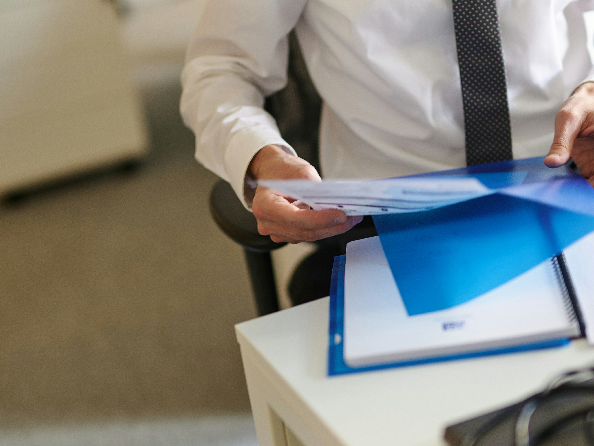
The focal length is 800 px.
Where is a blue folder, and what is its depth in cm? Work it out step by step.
Location: (488, 231)
Edge pixels: (393, 272), (592, 190)
Size in pixels = sqrt((592 - 393)**2 + (272 - 190)**2) = 215 px
Physical size ~ 21.9 cm
Distance from the camera = focal length * physical size / size in pixels = 800 * 21.9 / 215 = 81.5 cm
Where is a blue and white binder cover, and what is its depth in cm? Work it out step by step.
Location: (444, 330)
Edge pixels: (329, 317), (577, 317)
Size in pixels = 577 - 329 = 248 px
Physical size ~ 23.4 cm
Distance from the camera = focal length * physical size / size in pixels = 800 * 23.4 / 248 = 75.5 cm
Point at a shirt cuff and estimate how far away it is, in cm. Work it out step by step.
Location: (245, 155)
Edge pixels: (231, 185), (265, 129)
Size in pixels = sqrt((265 - 231)**2 + (185 - 129)**2) = 66 px
Physical size ~ 8.7 cm
Distance from the camera = focal length * physical size / size in pixels = 800 * 8.7 / 66 = 105.5 cm
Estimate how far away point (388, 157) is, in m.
1.224
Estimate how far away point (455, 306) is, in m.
0.766
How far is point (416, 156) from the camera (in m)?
1.217
